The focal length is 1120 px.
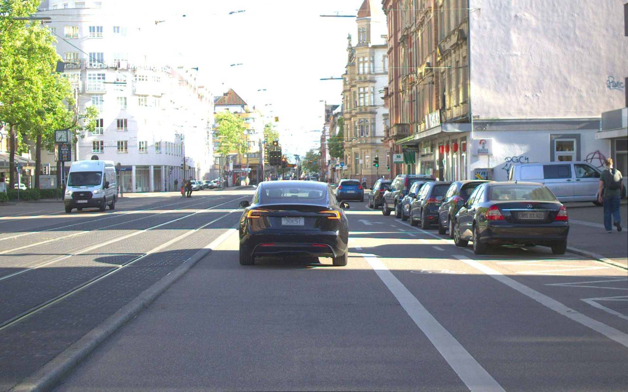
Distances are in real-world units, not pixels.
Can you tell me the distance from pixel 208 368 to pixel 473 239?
17.2 meters

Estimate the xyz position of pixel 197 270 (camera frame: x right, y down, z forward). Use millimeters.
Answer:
(-1776, 1212, 17307)

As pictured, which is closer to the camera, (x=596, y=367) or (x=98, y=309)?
(x=596, y=367)

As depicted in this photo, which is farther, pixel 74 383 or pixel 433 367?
pixel 433 367

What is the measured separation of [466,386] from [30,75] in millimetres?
73329

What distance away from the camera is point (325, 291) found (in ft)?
47.8

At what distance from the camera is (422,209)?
36.3 m

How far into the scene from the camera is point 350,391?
784 centimetres

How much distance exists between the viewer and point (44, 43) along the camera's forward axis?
77464 mm

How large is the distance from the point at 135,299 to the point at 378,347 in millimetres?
4054

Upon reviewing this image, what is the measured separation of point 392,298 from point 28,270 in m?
6.28

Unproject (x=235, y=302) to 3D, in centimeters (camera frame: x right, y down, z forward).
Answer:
(-90, 129, 1320)

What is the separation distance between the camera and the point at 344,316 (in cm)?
1202

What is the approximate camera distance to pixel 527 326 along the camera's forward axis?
11348mm

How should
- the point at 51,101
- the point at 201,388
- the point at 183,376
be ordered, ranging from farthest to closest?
the point at 51,101, the point at 183,376, the point at 201,388

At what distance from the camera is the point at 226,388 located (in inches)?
307

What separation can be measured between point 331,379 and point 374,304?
16.7 ft

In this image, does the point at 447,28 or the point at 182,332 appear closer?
the point at 182,332

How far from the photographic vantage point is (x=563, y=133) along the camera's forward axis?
52697 mm

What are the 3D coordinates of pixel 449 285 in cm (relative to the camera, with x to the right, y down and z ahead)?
(193, 129, 1568)

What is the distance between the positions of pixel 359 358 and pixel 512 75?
44.9m

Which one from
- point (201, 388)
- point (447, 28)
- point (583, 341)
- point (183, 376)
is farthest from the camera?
point (447, 28)

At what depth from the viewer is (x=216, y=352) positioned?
373 inches
